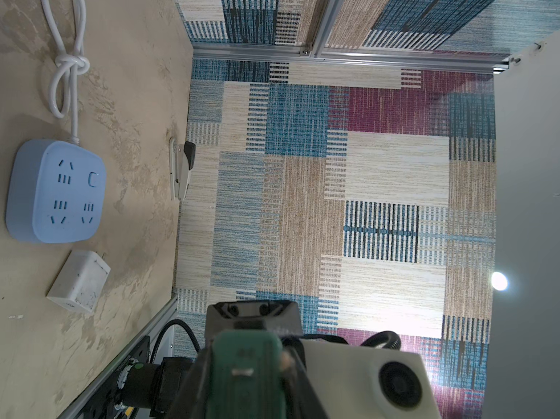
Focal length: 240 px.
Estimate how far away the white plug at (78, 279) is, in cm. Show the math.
True span ≈ 5.4 cm
Edges: (60, 270), (101, 291)
Span in the image = √((101 − 60)² + (291 − 270)²) = 46 px
Depth = focal length × true span ÷ span in the image = 240 × 5.4 ÷ 46 = 28.2 cm
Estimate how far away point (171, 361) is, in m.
0.419
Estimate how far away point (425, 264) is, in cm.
72.9
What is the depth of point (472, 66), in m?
0.735
